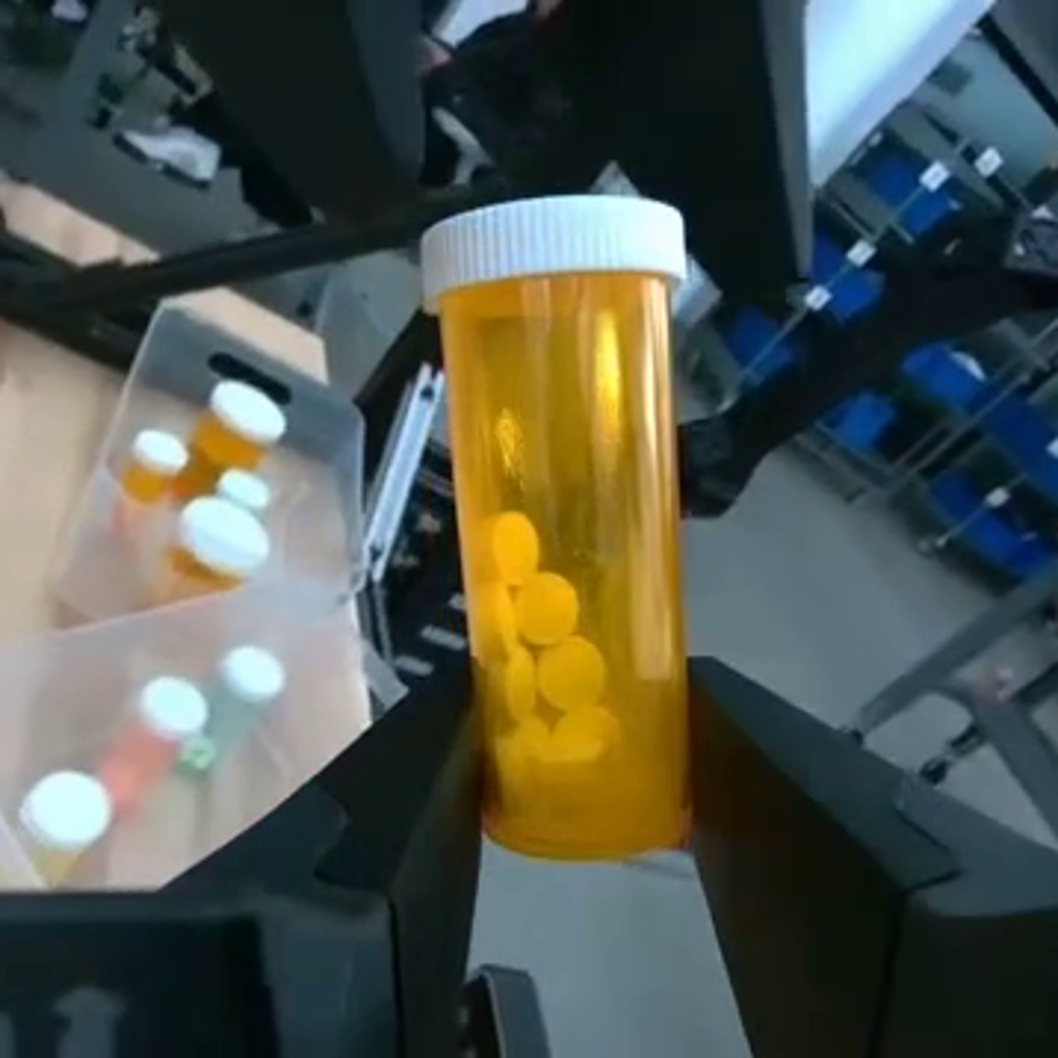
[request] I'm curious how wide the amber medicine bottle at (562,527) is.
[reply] Approximately 23 mm.
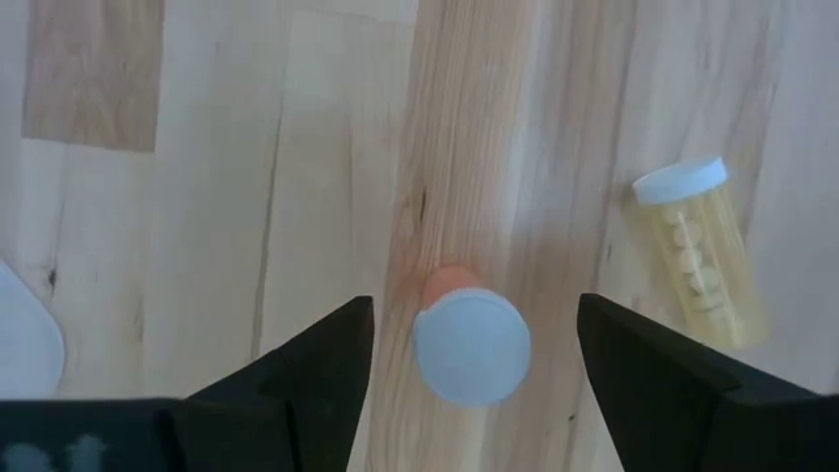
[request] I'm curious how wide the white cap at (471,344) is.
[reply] Approximately 26 mm.
